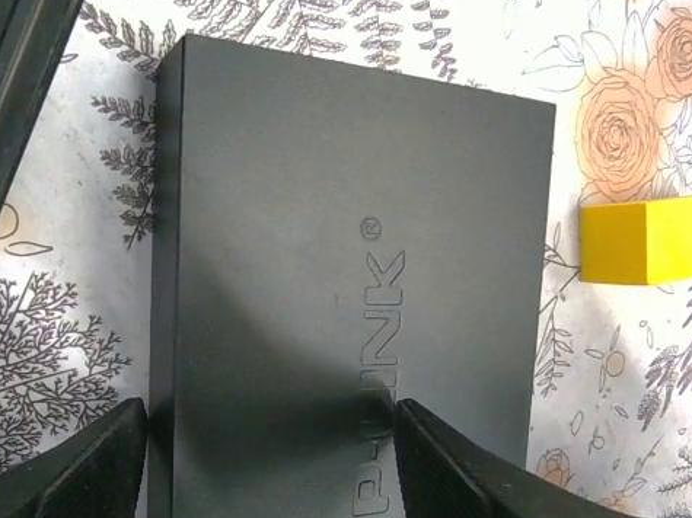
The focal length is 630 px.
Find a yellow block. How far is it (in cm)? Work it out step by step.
Pixel: (657, 240)
Endpoints: (665, 199), (672, 280)
Span in pixels = sqrt((672 - 665)^2 + (280 - 199)^2) = 81 px
Real span ≈ 2.4 cm
Distance from the camera = focal length * real span / span in pixels = 630 * 2.4 / 81 = 18.7 cm
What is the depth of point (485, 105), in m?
0.15
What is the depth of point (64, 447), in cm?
11.0
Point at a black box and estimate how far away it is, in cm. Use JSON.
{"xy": [353, 178], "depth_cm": 13.9}
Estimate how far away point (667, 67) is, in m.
0.21
